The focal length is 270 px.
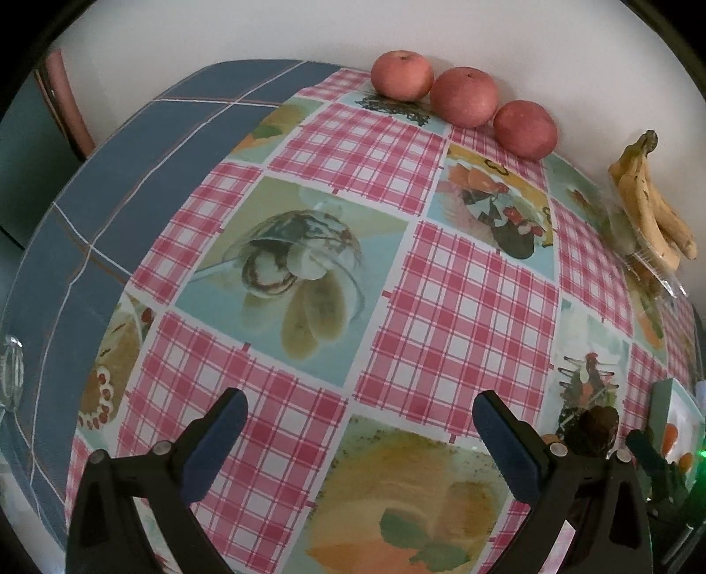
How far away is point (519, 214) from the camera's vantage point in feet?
0.619

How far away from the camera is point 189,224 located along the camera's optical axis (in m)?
0.159

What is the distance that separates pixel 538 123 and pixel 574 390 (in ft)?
0.847

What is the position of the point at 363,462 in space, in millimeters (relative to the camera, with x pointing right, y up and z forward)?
(3, -78, 123)

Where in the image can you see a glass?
(11,375)

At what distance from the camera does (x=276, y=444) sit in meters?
0.122

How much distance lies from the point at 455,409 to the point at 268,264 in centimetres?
13.7

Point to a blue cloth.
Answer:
[133,177]

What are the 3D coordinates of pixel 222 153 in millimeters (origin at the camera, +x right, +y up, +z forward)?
(-118, 137, 186)

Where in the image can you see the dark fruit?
(596, 428)

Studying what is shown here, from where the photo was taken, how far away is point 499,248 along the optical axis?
173 millimetres

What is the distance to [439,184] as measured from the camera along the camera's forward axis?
0.187m

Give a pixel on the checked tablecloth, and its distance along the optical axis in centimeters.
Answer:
(463, 309), 15.7 centimeters

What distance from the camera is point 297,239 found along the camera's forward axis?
16.2 cm

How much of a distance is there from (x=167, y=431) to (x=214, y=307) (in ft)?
0.261

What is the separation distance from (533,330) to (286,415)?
0.539 feet

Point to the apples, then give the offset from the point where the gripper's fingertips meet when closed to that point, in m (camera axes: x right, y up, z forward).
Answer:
(463,97), offset (0.108, 0.250, 0.066)

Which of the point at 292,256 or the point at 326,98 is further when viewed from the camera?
the point at 326,98

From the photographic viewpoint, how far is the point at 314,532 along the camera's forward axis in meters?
0.106

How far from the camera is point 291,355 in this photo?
138 millimetres

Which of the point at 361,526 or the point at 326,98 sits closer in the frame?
the point at 361,526

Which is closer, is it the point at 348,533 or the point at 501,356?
the point at 348,533
